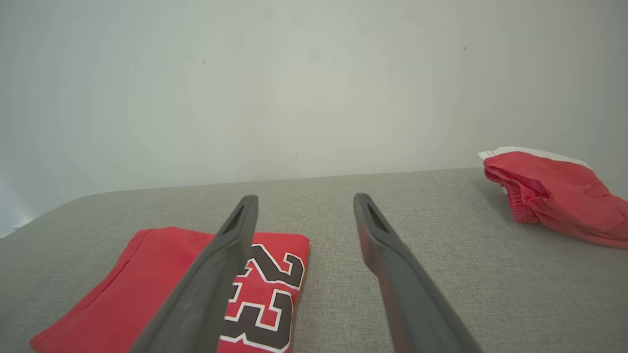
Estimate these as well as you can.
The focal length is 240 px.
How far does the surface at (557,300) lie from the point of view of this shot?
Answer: 194 millimetres
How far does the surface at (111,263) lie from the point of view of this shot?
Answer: 302 millimetres
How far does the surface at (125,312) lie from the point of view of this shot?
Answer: 204 millimetres
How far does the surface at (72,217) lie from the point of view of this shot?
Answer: 450 millimetres
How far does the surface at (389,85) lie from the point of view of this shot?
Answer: 536 millimetres
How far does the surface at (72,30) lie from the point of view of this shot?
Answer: 571 millimetres
